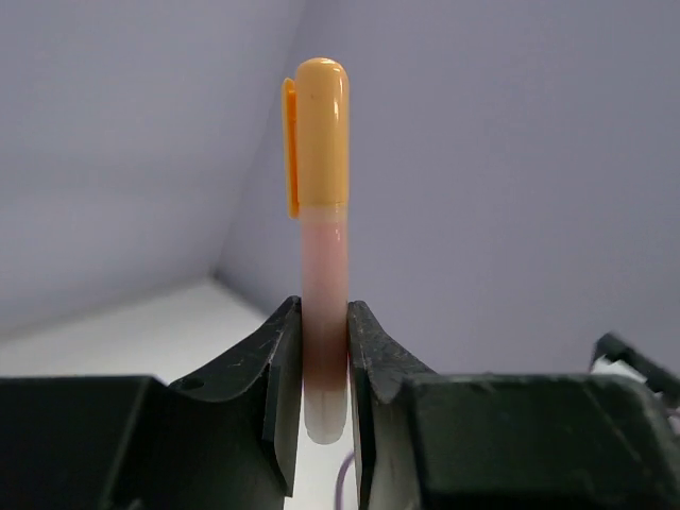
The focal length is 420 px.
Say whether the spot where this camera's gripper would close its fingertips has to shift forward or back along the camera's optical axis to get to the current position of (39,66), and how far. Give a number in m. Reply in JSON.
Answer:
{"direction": "forward", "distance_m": 0.355}

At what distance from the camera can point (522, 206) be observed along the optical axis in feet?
2.45

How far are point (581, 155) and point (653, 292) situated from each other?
0.846ft

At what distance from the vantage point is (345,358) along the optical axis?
0.295 feet

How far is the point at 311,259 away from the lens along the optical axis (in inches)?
4.80

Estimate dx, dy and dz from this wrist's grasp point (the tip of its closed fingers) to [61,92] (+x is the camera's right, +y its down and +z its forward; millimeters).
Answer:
(-364, -237, 390)

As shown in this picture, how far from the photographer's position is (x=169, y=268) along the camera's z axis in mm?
919

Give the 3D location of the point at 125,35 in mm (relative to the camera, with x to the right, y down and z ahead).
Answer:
(-302, -314, 571)

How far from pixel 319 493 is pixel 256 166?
0.69 metres

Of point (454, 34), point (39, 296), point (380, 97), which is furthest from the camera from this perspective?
point (380, 97)

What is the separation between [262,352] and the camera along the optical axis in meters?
0.09

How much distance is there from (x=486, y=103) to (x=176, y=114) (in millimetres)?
545

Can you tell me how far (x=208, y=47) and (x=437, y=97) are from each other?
0.41 m

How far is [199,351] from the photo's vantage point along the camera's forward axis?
2.551 feet

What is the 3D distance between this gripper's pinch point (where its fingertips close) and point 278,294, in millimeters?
877

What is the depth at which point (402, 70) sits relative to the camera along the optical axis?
79.3 cm

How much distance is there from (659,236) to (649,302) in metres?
0.11

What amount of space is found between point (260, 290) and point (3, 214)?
55.8 cm

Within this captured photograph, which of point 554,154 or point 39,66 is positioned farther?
point 554,154

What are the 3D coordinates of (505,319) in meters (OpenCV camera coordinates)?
(0.312, 0.111, 0.796)

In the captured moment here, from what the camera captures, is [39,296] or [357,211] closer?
[39,296]

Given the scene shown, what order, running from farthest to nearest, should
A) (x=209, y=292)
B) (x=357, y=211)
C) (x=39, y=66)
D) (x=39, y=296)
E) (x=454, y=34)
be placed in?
1. (x=209, y=292)
2. (x=357, y=211)
3. (x=454, y=34)
4. (x=39, y=296)
5. (x=39, y=66)

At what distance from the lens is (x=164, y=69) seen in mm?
649

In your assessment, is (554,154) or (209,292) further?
(209,292)

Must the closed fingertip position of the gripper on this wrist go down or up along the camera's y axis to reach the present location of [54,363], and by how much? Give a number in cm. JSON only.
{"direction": "down", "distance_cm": 13.8}

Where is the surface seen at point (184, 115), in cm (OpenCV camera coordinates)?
(-28.0, -25.7, 72.9)

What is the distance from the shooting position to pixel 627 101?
25.75 inches
